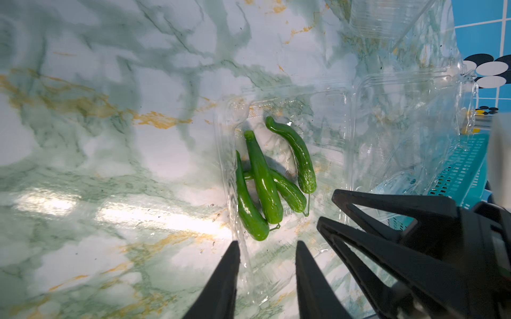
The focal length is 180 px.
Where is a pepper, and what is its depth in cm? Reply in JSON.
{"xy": [265, 184], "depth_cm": 17.5}
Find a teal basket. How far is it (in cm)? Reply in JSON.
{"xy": [462, 178], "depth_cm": 37.2}
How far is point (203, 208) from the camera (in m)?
0.17
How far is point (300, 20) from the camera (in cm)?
18.5
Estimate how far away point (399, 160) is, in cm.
39.7
